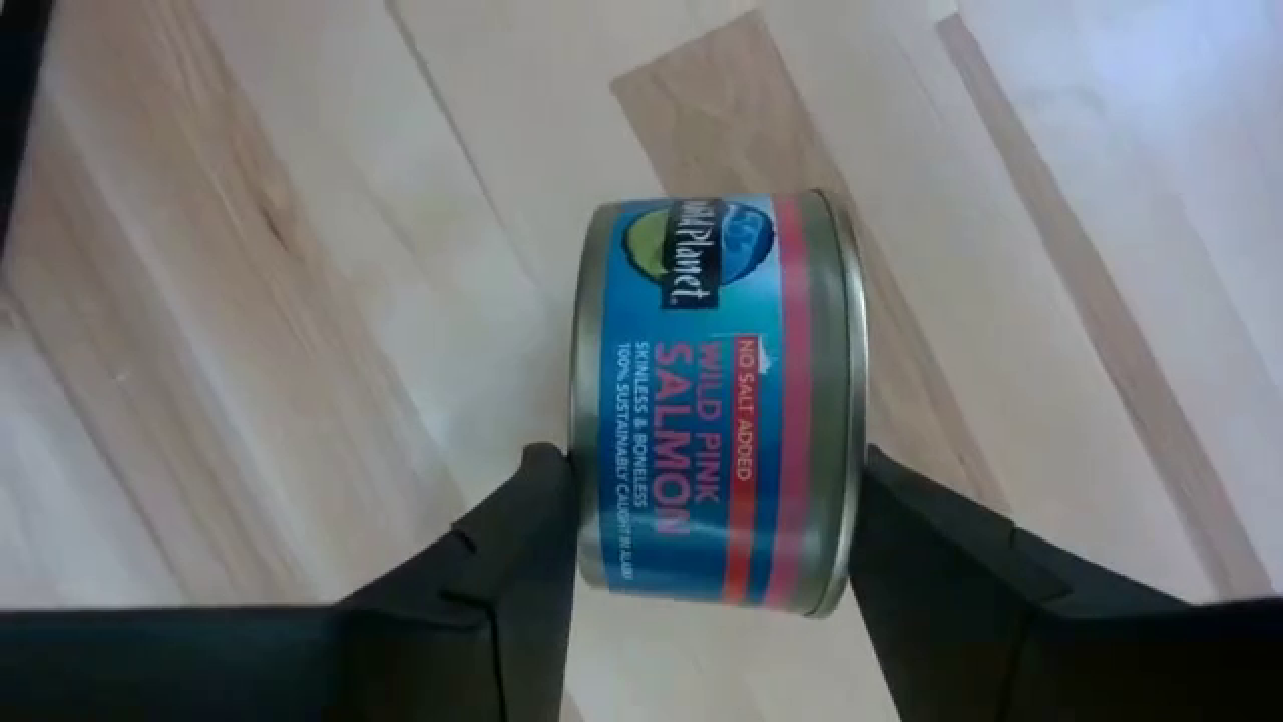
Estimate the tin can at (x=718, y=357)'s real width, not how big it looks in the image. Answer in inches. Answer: Roughly 1.6 inches.
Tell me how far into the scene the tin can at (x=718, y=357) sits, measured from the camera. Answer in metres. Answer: Roughly 0.090 metres.
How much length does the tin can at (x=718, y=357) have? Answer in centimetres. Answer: Roughly 6.3 centimetres.
